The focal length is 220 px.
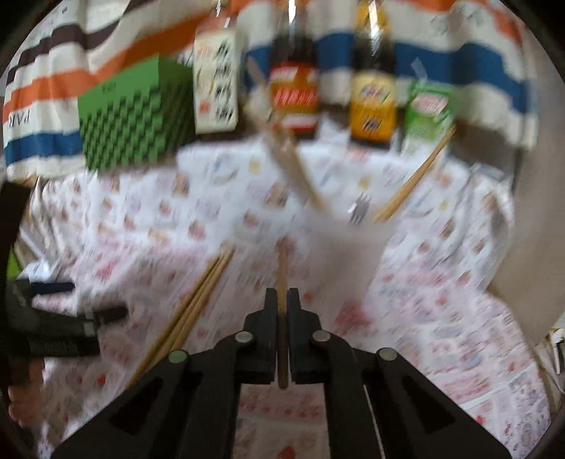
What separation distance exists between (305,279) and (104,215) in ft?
1.20

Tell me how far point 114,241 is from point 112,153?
18.0cm

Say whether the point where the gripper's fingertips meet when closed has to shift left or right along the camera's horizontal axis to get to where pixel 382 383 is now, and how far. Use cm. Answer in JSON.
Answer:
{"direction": "right", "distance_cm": 3.3}

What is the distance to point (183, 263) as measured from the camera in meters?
0.28

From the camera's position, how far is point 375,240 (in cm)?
17.2

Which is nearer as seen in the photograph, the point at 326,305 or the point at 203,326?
the point at 203,326

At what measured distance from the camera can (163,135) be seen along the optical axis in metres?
0.21

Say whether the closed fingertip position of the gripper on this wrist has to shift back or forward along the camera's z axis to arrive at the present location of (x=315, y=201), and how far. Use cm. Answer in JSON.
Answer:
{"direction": "forward", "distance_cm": 7.4}

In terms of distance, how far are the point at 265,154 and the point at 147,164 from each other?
0.17 m

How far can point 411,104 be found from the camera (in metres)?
0.21

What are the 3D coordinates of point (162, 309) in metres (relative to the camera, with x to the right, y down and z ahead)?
(-0.132, 0.079, 0.206)

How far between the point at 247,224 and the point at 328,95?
21.6 cm

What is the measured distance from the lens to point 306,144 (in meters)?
0.24

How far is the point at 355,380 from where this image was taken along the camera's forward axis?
5.5cm

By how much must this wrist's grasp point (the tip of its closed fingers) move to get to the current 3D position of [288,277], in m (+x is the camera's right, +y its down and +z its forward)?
(0.008, 0.012, 0.132)

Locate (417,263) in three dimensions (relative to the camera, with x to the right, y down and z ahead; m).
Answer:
(0.207, 0.038, 0.280)

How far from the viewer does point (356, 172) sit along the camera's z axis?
234 mm

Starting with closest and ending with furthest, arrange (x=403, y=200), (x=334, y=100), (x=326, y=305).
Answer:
1. (x=403, y=200)
2. (x=326, y=305)
3. (x=334, y=100)

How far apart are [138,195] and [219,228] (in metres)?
0.14

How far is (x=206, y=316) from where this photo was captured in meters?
0.20

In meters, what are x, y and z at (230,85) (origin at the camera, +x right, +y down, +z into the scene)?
(-0.063, -0.189, 0.214)

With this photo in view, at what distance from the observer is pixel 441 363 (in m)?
0.14

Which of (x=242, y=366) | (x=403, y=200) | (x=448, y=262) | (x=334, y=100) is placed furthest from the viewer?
(x=448, y=262)

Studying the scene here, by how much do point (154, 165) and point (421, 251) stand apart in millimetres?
407

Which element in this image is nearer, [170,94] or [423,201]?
[170,94]

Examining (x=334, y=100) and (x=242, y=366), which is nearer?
(x=242, y=366)

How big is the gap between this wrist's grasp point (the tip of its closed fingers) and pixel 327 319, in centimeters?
10.0
